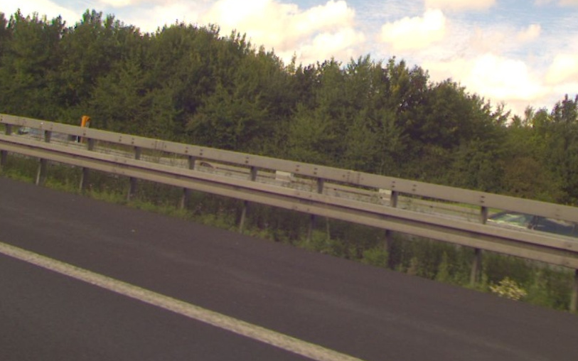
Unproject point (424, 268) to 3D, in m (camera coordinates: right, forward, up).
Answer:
(1.94, 9.98, -1.20)

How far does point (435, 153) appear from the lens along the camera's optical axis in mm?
57021

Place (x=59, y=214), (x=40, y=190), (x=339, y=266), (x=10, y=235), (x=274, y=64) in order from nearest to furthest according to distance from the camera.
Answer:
(x=10, y=235) < (x=339, y=266) < (x=59, y=214) < (x=40, y=190) < (x=274, y=64)

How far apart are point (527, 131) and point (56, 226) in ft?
220

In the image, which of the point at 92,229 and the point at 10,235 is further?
the point at 92,229

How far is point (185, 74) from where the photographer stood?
63379 mm

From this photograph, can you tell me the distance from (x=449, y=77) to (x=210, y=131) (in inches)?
825

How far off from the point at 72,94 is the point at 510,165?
1584 inches

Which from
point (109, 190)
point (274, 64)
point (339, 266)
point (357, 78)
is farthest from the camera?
point (274, 64)

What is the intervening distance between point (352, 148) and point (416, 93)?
709 centimetres

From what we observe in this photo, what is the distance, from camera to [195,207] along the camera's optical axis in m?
12.5

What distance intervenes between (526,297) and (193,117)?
176ft

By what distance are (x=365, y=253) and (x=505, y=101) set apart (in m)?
51.5

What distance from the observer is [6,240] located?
7.70 meters

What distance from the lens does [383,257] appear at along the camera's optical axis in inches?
383

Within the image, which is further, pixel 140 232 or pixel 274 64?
pixel 274 64

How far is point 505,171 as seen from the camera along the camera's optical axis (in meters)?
57.5

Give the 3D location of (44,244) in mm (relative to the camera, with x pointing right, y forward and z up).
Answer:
(-2595, 7681, -652)

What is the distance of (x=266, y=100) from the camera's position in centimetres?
6280

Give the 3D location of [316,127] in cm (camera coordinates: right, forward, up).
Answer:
(225, 5669, 414)

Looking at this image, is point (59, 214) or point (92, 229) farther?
point (59, 214)

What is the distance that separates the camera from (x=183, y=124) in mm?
62411

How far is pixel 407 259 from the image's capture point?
10.4 m
